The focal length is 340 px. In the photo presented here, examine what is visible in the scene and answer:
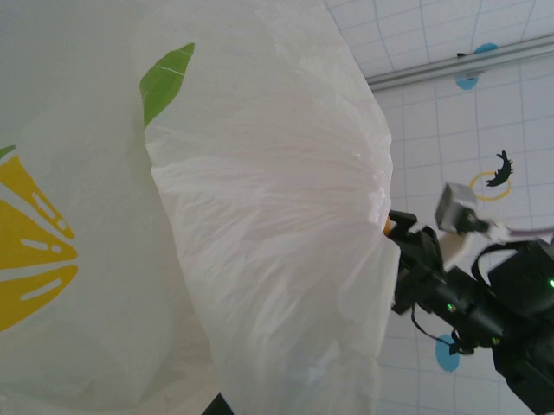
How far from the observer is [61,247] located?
204 millimetres

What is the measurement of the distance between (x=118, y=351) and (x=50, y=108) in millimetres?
163

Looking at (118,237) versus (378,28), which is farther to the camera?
(378,28)

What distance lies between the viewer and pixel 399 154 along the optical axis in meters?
0.848

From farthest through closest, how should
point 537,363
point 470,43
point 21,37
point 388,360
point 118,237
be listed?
point 388,360
point 470,43
point 537,363
point 118,237
point 21,37

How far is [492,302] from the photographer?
35.5 cm

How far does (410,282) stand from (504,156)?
1.944 feet

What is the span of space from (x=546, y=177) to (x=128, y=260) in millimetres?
837

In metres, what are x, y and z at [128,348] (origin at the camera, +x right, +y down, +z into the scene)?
(-0.104, 0.098, 0.236)

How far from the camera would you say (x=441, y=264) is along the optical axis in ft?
1.097

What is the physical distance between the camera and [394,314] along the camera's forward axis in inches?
32.27

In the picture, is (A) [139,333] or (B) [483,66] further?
(B) [483,66]

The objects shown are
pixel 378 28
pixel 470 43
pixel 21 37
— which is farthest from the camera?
pixel 470 43

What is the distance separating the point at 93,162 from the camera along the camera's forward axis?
22.6 centimetres

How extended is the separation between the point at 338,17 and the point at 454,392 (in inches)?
32.88

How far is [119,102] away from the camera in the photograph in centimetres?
24.7

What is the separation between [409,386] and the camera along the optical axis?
798 millimetres

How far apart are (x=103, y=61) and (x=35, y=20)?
4.5 centimetres

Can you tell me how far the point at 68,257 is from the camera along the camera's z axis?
0.207 meters

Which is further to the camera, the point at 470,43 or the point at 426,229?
the point at 470,43

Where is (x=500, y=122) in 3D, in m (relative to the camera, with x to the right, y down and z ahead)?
(0.507, -0.196, 0.757)

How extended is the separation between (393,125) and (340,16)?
0.325 metres

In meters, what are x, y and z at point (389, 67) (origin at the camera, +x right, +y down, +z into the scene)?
(0.276, -0.346, 0.821)
